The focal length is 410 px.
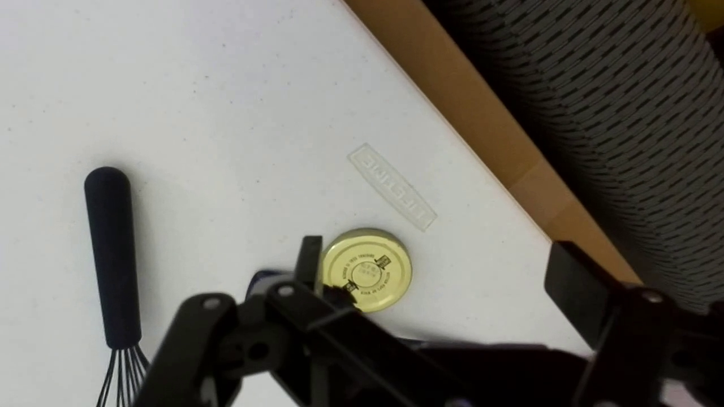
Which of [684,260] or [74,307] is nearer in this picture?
[74,307]

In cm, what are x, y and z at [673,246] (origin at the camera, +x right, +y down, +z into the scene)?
(29.6, 3.8, 39.5)

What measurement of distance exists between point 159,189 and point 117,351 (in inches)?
5.12

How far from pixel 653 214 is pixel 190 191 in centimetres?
39.4

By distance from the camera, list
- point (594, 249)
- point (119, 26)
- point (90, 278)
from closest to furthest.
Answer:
point (119, 26), point (90, 278), point (594, 249)

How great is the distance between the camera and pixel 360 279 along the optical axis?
29.6 centimetres

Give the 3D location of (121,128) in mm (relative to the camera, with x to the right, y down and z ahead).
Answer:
(-143, -46, 247)

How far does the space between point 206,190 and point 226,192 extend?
1.2 centimetres

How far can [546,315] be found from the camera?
333 millimetres

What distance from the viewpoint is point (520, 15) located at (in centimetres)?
30.5

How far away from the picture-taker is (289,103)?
249 mm

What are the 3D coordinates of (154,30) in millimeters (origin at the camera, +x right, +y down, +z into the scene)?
(-115, -97, 228)

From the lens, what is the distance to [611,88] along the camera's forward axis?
12.84 inches

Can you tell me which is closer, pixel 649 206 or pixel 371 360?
pixel 371 360

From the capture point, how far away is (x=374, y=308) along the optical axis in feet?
1.007

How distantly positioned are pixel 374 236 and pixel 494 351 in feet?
0.619

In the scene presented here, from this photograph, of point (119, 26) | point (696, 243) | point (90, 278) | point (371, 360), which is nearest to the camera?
point (371, 360)

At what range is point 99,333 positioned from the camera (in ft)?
1.004

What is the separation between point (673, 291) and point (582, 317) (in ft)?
1.286

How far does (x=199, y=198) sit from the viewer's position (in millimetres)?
268

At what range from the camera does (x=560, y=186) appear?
333mm

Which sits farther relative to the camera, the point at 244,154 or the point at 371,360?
the point at 244,154

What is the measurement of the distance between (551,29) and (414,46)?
11.2 cm
